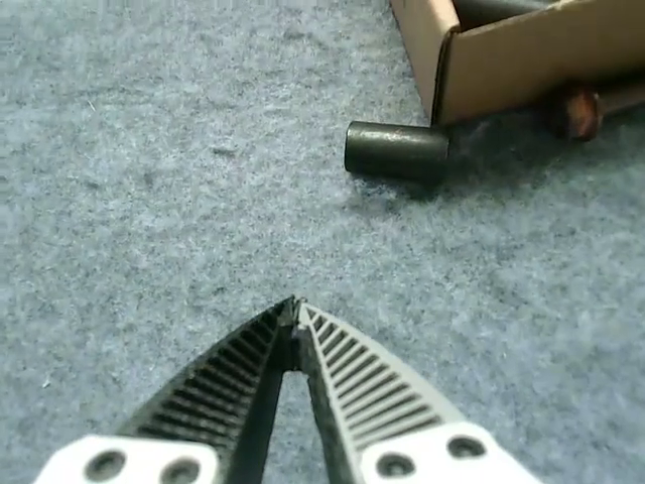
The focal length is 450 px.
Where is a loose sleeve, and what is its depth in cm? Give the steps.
Position in the image: (395, 151)
Edges: (345, 147), (447, 156)
Apparent size = √((447 − 345)² + (156 − 147)²) = 102 px
Real size ≈ 3.4 cm
Distance = focal length × real size ÷ apparent size = 450 × 3.4 ÷ 102 = 15.0 cm
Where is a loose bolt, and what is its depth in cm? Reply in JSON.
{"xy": [574, 112], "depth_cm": 14.4}
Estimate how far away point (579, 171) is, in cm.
15.2
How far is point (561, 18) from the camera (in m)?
0.119
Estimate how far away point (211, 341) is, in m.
0.160
